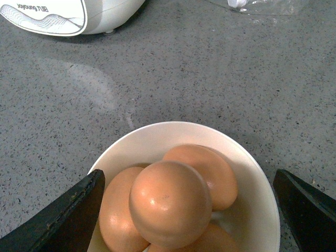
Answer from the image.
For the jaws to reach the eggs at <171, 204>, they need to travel 0.3 inches left, 0.0 inches down and 0.7 inches back.
